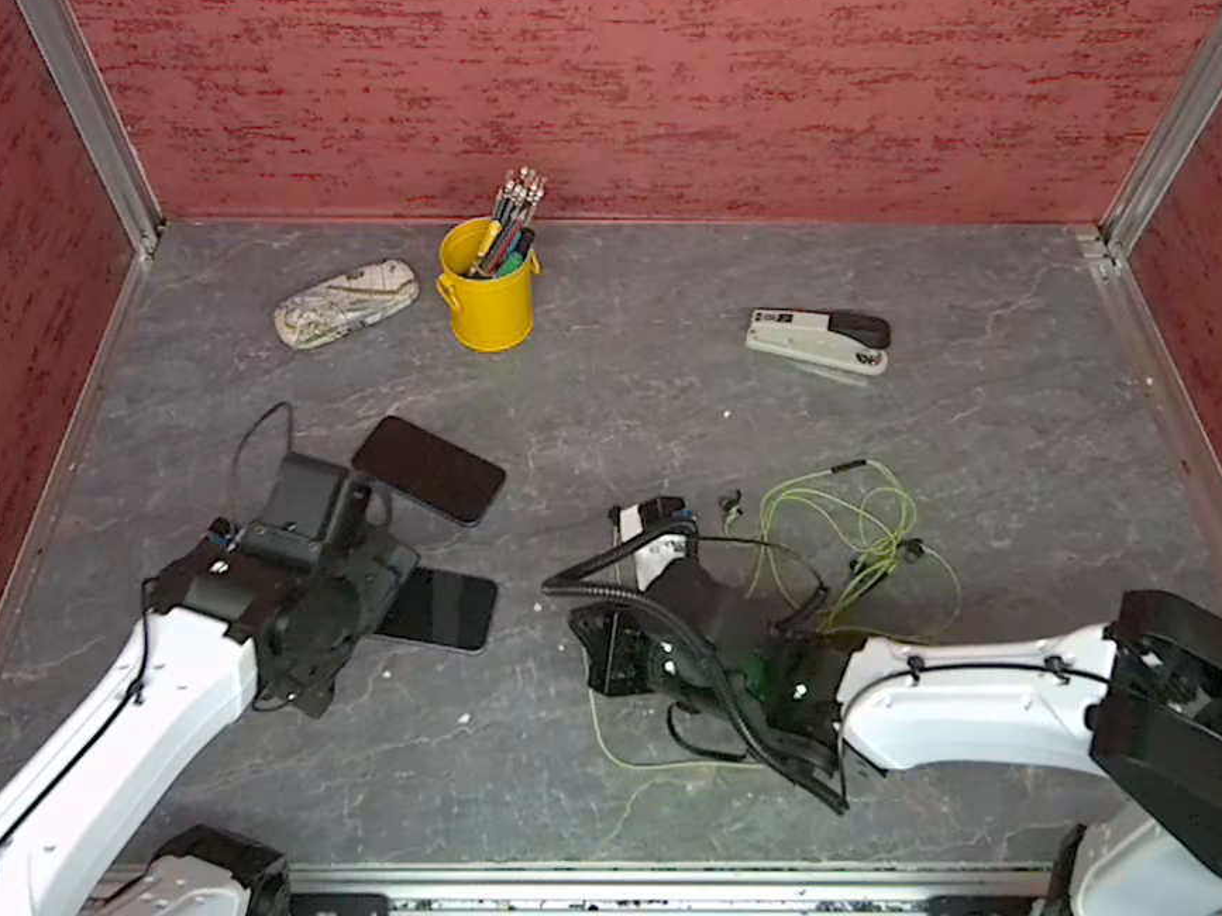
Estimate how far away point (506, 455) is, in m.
1.03
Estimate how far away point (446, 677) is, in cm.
89.5
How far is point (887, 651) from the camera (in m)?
0.62
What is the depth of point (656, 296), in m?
1.18
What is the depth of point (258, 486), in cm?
101.3
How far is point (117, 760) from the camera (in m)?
0.48
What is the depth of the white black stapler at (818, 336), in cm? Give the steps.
Opposite edges: (748, 322), (887, 350)
Real size ≈ 14.9 cm
Apparent size = √((887 − 748)² + (350 − 322)²) = 142 px
Focal length ≈ 1020 px
Depth = focal length × real size ÷ apparent size = 1020 × 14.9 ÷ 142 = 107.0 cm
